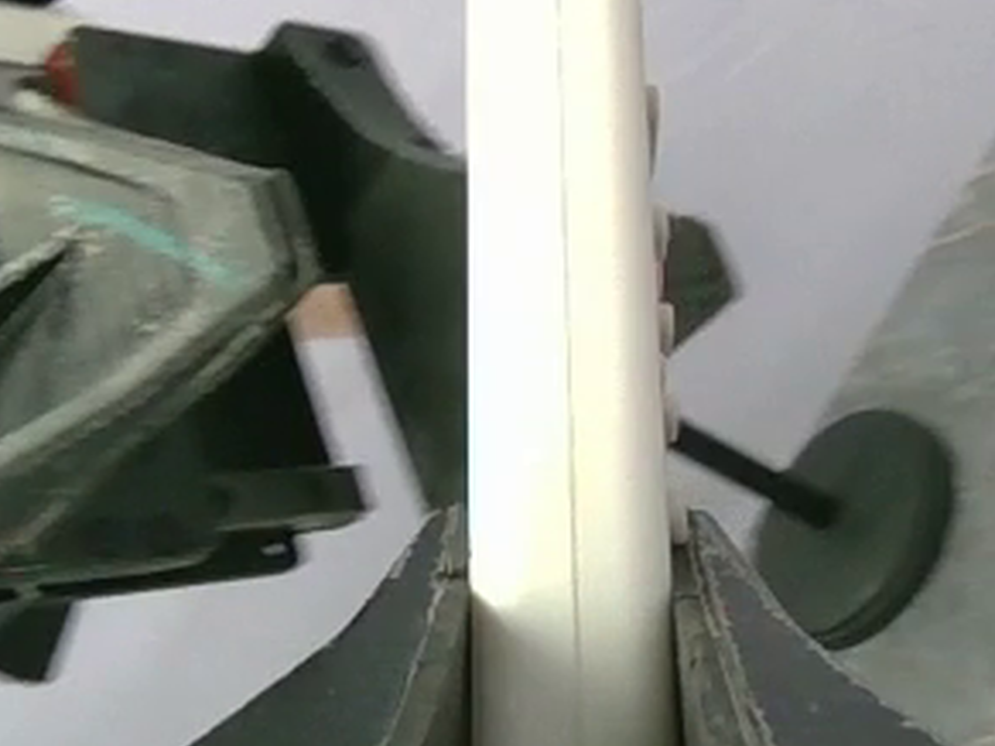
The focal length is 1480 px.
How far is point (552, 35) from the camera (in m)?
0.138
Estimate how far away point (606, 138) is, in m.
0.135
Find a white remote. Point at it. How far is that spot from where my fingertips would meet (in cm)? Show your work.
Where the fingertips would meet: at (577, 541), depth ~ 14.9 cm
White remote: at (572, 692), depth ~ 11.5 cm
Forward = object depth - fingertip depth = 11.5 - 14.9 = -3.4 cm
Right of the fingertips ~ 0.0 cm
Down from the fingertips ~ 0.8 cm
Total distance = sqrt(forward**2 + right**2 + down**2) = sqrt((-3.4)**2 + 0.0**2 + 0.8**2) = 3.5 cm
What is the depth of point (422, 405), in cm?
25.2
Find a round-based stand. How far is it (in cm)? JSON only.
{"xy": [846, 562], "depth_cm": 64.1}
